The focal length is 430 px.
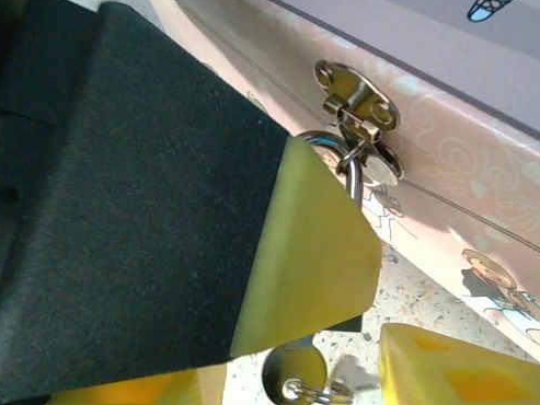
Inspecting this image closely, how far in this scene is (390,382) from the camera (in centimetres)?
8.5

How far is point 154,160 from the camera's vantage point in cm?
6.3

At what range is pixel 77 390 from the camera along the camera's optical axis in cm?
6.8

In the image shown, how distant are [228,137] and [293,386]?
58mm

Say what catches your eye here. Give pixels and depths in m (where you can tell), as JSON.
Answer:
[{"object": "hasp", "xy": [358, 114]}, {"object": "key", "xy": [291, 369], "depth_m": 0.094}, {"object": "shackle", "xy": [354, 181], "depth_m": 0.100}]

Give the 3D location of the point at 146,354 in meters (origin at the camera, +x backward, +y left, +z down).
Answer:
(-0.063, 0.017, 0.021)

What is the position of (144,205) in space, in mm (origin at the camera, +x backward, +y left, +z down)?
(-62, 18, 0)

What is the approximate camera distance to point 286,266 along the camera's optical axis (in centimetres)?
6.8

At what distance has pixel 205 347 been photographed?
6.4 centimetres

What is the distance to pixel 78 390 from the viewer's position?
6.8cm

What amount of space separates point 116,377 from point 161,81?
0.043 meters

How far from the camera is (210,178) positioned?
6.4 centimetres

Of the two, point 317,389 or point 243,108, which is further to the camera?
point 317,389

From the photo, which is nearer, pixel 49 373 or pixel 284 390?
pixel 49 373

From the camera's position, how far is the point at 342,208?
0.252ft

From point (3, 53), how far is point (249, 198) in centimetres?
4.6

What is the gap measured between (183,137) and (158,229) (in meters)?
0.014

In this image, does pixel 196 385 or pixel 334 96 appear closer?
pixel 196 385
